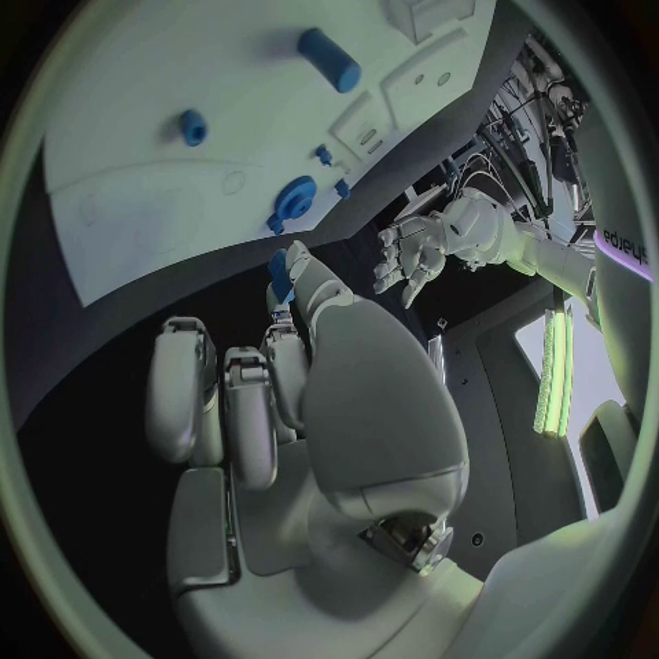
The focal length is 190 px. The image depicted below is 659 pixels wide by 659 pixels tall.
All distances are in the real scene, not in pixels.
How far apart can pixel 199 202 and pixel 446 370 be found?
8.530 ft

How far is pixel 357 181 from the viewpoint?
312 mm

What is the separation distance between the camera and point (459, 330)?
241.7cm

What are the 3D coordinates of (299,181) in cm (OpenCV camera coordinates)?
(-3.0, -14.3, 19.7)

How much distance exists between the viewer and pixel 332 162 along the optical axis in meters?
0.209

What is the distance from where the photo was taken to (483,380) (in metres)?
1.516

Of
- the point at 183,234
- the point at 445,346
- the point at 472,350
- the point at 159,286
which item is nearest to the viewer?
the point at 183,234

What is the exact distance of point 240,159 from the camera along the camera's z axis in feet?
0.396

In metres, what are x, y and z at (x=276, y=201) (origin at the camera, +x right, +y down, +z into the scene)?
(-0.060, -0.129, 0.207)

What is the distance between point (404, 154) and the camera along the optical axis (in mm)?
300

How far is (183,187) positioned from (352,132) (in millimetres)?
175

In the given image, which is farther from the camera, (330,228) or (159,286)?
(330,228)

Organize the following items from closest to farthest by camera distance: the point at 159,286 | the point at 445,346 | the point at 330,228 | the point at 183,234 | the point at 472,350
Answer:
1. the point at 183,234
2. the point at 159,286
3. the point at 330,228
4. the point at 472,350
5. the point at 445,346

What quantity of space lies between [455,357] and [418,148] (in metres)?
2.432

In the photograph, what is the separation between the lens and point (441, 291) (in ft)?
8.175

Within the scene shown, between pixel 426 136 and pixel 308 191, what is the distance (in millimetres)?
286

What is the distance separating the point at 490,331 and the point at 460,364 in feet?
1.987

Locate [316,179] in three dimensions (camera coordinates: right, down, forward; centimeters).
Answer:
(-1.2, -16.5, 22.4)

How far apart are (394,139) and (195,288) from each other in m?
0.369

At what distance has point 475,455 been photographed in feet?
3.564

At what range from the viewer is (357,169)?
0.263m

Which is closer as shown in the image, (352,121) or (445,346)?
(352,121)

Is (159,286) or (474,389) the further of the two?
(474,389)
